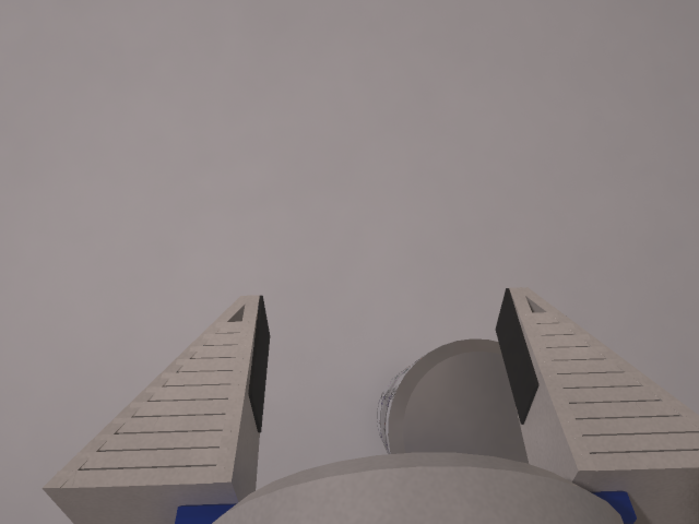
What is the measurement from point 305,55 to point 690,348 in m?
0.268

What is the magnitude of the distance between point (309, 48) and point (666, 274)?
0.239 metres

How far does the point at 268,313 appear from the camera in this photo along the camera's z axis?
30.3 cm

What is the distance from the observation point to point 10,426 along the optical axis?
29.2 cm

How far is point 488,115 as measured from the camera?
32.7 cm

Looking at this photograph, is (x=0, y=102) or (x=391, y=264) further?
(x=0, y=102)

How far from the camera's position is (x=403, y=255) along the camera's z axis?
309mm

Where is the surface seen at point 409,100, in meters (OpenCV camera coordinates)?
(0.035, -0.094, 0.331)

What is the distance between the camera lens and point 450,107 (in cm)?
32.9

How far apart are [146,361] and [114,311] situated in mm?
33

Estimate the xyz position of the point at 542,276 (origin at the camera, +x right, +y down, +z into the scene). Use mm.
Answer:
(104, 8, 304)

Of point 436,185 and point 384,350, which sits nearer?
point 384,350

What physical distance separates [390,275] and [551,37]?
17.5 centimetres

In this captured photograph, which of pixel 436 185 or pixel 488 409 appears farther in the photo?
pixel 436 185

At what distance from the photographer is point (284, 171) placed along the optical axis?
0.322 metres

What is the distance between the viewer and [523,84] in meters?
0.331

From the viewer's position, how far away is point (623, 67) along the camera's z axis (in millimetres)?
333
